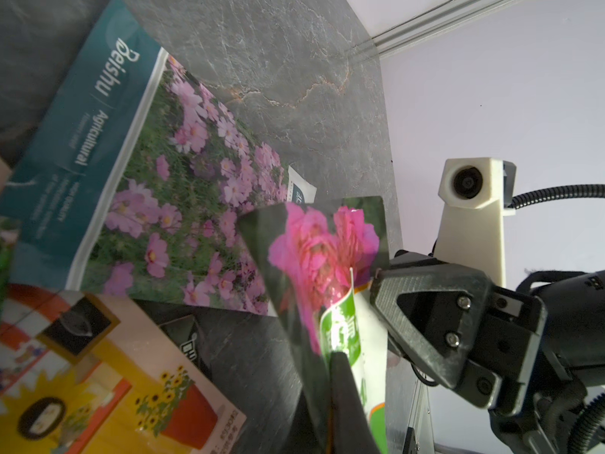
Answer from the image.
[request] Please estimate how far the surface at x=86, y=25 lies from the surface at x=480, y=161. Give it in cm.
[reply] 19.2 centimeters.
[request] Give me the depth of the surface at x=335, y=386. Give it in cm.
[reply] 7.2 centimeters.
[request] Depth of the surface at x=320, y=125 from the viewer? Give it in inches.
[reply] 10.9 inches.
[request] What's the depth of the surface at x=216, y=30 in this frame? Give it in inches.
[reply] 6.6 inches.
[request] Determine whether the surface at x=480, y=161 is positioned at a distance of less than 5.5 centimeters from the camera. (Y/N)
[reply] N.
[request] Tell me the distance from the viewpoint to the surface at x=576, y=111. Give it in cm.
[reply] 43.5 centimeters.
